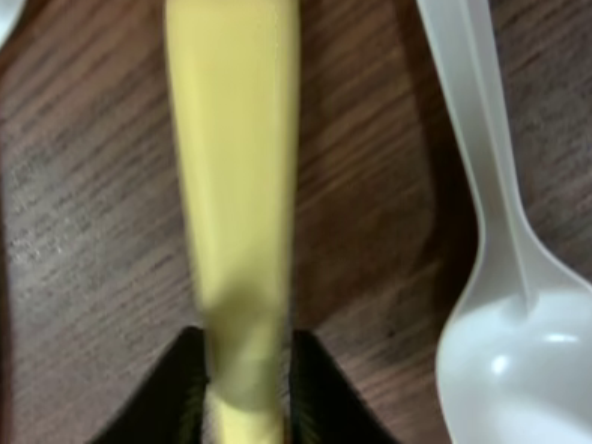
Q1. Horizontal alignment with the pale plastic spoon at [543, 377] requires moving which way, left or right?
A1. Right.

